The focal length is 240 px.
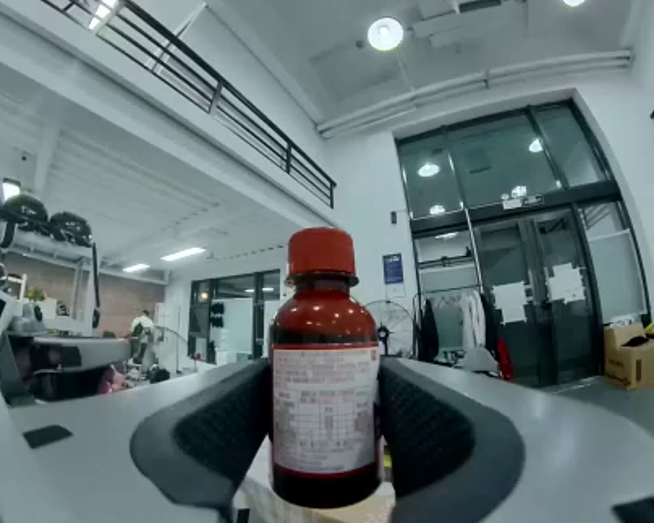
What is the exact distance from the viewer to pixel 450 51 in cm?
354.8

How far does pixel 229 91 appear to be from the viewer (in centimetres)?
240.9

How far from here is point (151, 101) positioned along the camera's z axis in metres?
1.386

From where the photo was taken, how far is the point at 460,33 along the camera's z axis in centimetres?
278.5

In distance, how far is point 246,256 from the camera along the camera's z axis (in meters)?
5.522

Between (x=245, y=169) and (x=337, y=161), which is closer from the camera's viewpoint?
(x=245, y=169)

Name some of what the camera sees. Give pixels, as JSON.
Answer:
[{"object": "small bottle", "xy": [324, 371]}]

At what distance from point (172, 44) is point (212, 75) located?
1.950ft

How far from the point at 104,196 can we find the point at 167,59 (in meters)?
1.934

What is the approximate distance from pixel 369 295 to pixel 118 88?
13.092ft

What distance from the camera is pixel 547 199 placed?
3120mm

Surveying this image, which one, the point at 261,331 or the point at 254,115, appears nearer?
the point at 254,115

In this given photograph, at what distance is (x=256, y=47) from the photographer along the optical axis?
3.006m

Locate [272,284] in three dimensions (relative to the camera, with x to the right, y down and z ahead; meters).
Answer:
(-1.200, 0.513, 5.366)

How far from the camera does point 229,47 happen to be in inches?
104.99

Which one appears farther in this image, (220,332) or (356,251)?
(220,332)

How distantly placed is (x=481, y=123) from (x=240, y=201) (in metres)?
4.692

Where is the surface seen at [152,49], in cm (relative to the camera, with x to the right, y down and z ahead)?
(-185.2, -220.5, 170.0)
